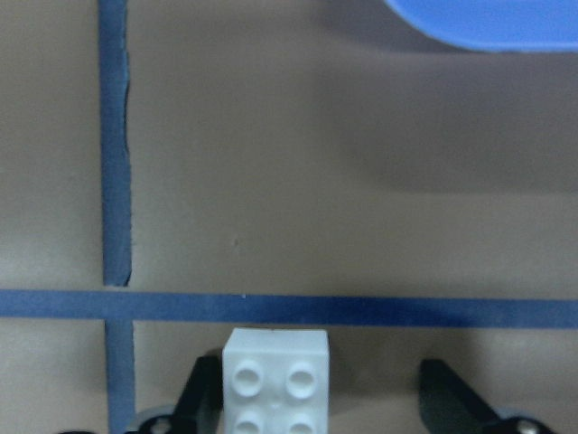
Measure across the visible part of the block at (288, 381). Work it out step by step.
Actual size ≈ 3.4 cm
Edge pixels: (223, 381), (328, 381)
Size in the image = 328 − 223 = 105 px
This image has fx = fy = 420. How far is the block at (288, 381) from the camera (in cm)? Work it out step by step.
Depth = focal length × actual size / size in the image = 420 × 3.4 / 105 = 13.6 cm
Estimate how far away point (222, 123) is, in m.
0.145
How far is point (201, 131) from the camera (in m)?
0.145
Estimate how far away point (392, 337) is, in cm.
15.1
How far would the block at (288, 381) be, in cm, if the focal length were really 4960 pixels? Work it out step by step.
Depth = focal length × actual size / size in the image = 4960 × 3.4 / 105 = 160.6 cm
